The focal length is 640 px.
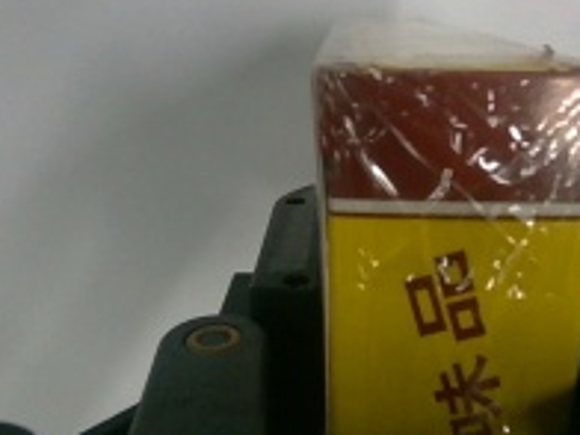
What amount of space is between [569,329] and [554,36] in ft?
0.470

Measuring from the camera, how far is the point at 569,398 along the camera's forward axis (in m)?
0.071

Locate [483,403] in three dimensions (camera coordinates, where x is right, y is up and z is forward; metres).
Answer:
(0.022, -0.021, 0.072)

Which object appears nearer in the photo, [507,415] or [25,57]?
[507,415]

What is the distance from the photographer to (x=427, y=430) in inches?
2.89

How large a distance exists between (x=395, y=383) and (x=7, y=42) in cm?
16.3

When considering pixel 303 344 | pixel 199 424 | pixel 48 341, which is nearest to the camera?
pixel 199 424

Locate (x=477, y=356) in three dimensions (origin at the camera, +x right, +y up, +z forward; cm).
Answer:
(2.1, -1.6, 7.0)

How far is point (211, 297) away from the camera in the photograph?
209 millimetres

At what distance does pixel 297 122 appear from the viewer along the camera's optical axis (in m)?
0.194

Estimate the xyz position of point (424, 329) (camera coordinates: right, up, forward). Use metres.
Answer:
(0.015, -0.013, 0.070)

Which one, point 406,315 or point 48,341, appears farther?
point 48,341

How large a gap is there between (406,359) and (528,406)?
0.015 m

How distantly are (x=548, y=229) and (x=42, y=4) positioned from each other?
16.5cm

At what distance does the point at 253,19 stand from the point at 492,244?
5.40 inches

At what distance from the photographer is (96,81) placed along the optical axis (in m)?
0.192

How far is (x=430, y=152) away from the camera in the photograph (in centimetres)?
6.6

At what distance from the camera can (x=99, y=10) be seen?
0.186 meters

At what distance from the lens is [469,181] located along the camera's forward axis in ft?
0.216

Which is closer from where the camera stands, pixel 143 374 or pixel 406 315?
pixel 406 315

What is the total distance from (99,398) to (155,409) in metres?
0.165

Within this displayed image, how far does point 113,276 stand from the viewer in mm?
207

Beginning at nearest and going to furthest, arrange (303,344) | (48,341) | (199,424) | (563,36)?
(199,424)
(303,344)
(563,36)
(48,341)
